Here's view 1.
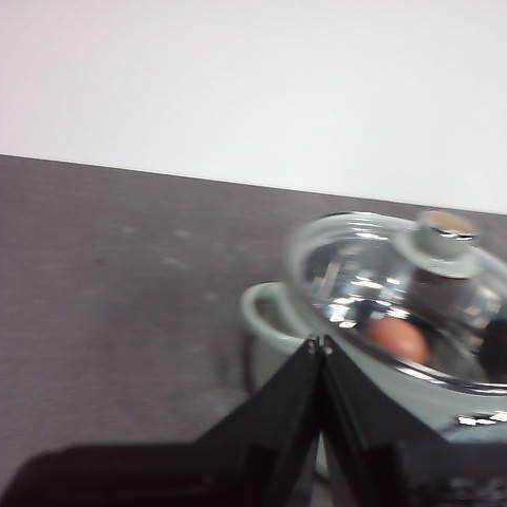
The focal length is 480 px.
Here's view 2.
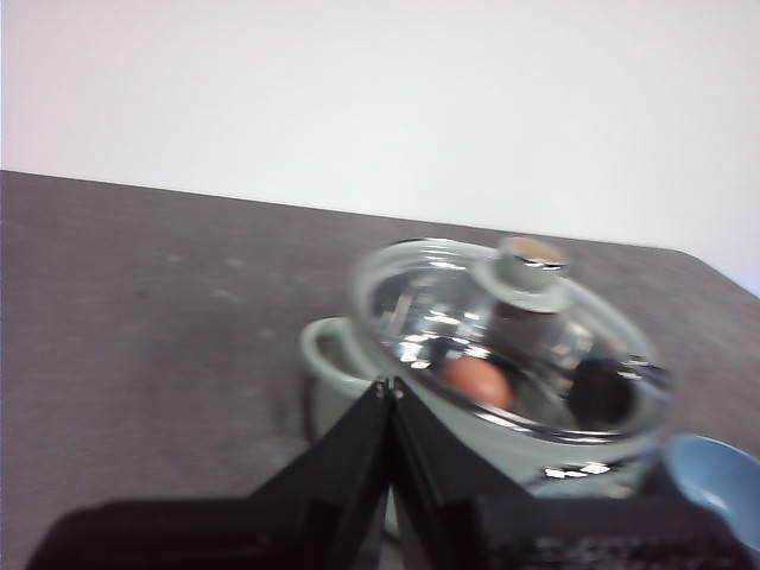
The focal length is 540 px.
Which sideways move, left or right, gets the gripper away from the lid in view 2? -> Left.
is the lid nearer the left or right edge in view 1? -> Right.
